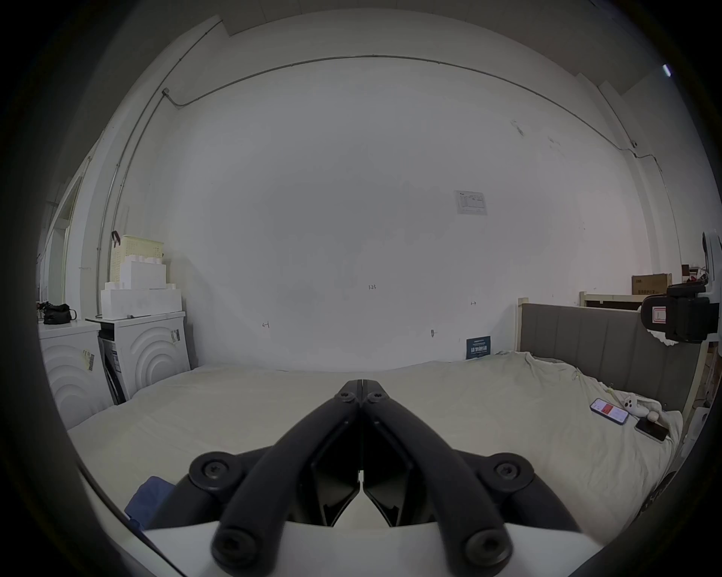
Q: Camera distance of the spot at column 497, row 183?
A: 117.6 cm
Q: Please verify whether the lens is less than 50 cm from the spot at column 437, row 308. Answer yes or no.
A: No
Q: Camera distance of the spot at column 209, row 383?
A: 79.5 cm
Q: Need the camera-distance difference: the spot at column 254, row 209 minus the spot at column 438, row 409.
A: 55.0 cm
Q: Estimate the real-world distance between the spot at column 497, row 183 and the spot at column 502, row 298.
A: 79.9 cm
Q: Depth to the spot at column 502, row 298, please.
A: 116.9 cm
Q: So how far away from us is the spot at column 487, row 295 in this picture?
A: 117.1 cm
